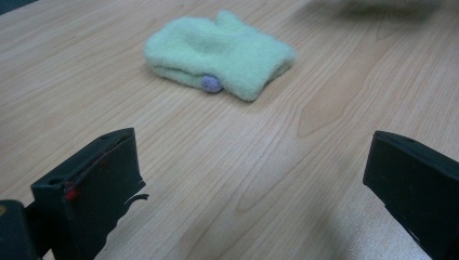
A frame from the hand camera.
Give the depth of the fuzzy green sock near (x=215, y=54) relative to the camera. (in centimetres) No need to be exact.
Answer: 18 centimetres
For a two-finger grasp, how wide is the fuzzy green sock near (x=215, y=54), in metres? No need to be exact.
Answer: 0.11 metres
